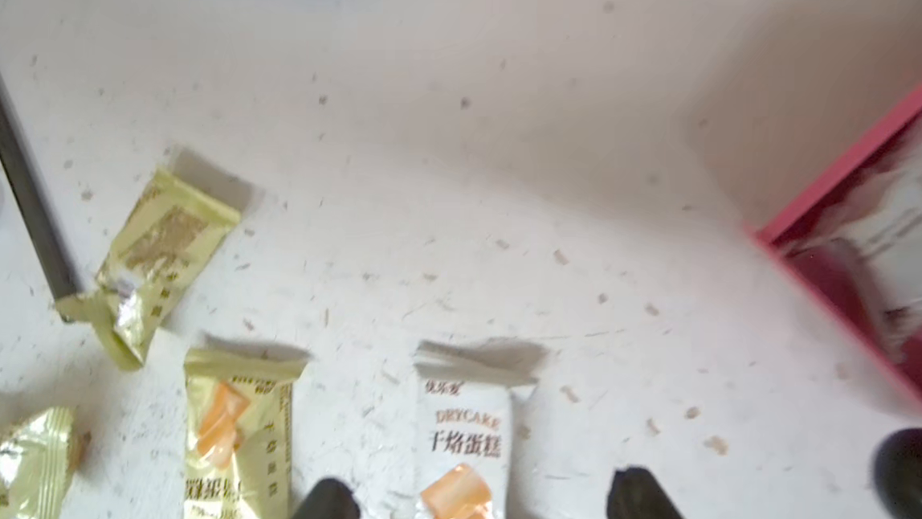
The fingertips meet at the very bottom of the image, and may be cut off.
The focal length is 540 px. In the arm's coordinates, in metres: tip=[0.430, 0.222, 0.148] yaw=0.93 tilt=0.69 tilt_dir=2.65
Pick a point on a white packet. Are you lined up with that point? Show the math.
White packet: at (463, 448)
Going straight down, the gripper lands at: (510, 413)
Offset right in the picture ≈ -0.019 m
Offset up in the picture ≈ -0.013 m
Picture right, in the arm's axes = (cos(yaw), sin(yaw)) = (cos(0.93), sin(0.93)) = (0.598, 0.802)
Picture up, in the arm's axes = (-sin(yaw), cos(yaw)) = (-0.802, 0.598)
Move = offset right · picture right + offset up · picture up = -0.019 · (0.598, 0.802) + (-0.013) · (-0.802, 0.598) = (-0.001, -0.023) m
New position = tip + move = (0.430, 0.222) + (-0.001, -0.023) = (0.429, 0.199) m
Distance to move = √((-0.001)² + (-0.023)²) = 0.023 m
Lined up (within 0.02 m)? 0.023 ≥ 0.02, so no
